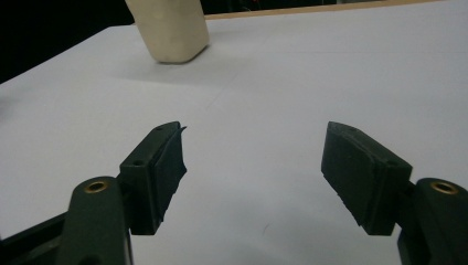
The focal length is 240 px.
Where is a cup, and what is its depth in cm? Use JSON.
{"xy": [168, 28], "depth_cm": 32.2}
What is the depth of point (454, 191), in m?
0.063
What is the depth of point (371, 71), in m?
0.247
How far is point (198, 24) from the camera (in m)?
0.351
